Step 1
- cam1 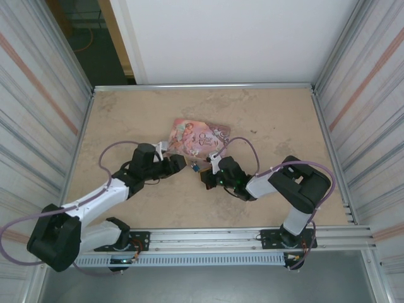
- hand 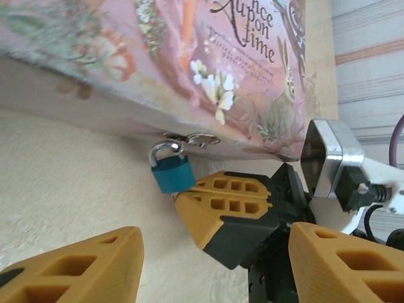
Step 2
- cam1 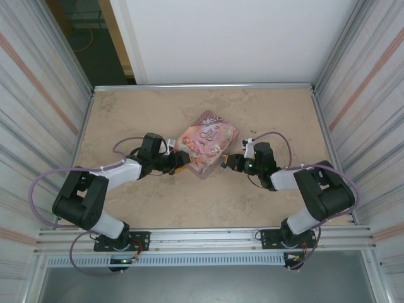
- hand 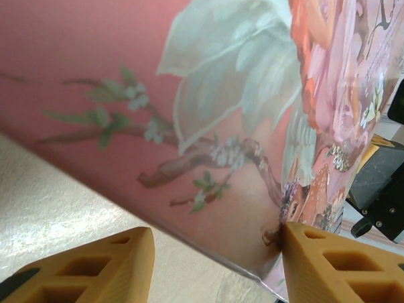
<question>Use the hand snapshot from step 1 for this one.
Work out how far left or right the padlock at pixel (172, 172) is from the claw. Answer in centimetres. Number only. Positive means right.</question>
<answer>-2.6</answer>
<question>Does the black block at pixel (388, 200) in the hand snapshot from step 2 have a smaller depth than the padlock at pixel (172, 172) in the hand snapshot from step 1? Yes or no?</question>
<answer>No</answer>
